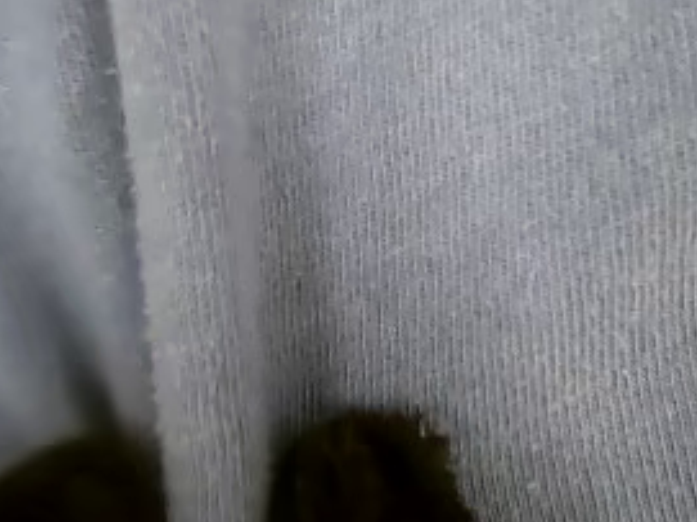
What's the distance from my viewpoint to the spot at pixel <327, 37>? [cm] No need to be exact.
9 cm
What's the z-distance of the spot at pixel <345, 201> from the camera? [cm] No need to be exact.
10 cm
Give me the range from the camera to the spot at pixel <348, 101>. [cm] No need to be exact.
10 cm
